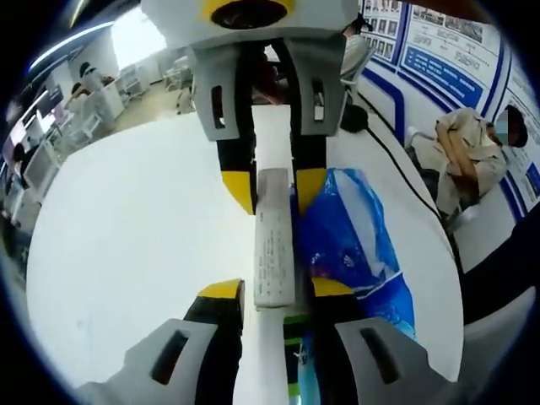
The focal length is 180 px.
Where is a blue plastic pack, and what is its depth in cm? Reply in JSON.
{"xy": [354, 245], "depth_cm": 13.1}
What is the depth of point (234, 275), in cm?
16.6
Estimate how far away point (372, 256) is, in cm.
12.3
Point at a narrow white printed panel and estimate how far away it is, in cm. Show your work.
Location: (274, 240)
Endpoints: (255, 237), (292, 237)
Size in pixels = 292 - 255 = 37 px
Physical size ≈ 2.6 cm
Depth = focal length * physical size / size in pixels = 180 * 2.6 / 37 = 12.6 cm
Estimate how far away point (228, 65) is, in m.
0.075
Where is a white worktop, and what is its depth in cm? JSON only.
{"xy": [126, 236], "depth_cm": 17.9}
